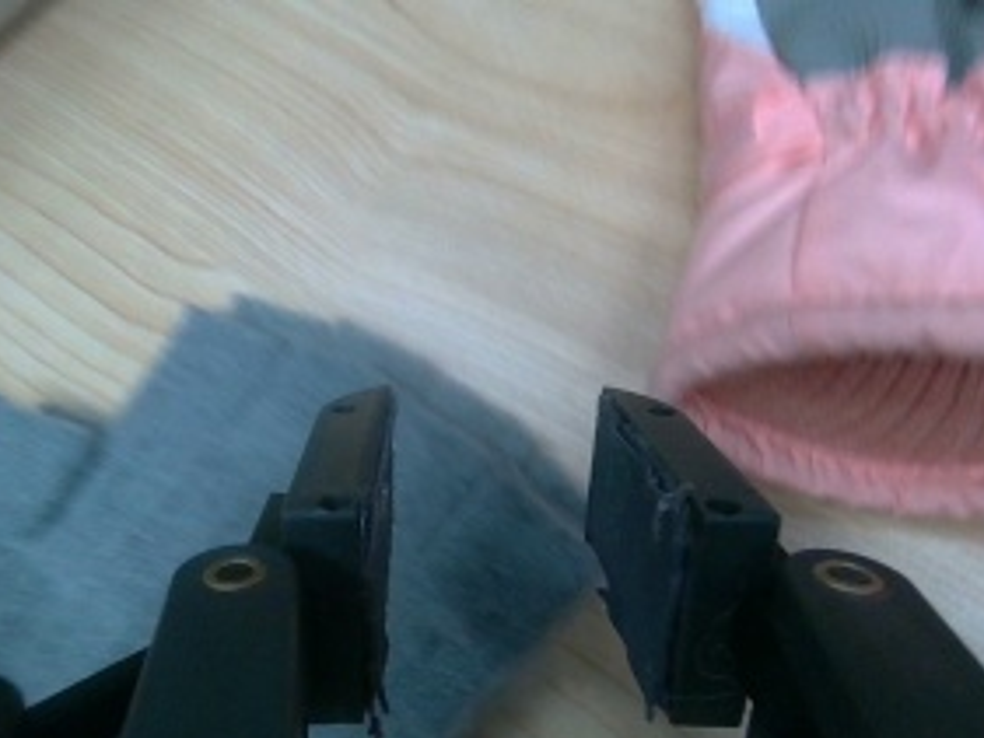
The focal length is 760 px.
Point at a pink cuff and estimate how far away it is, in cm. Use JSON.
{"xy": [964, 190], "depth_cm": 10.3}
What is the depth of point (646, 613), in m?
0.080
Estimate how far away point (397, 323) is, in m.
0.163
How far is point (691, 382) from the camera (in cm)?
11.8
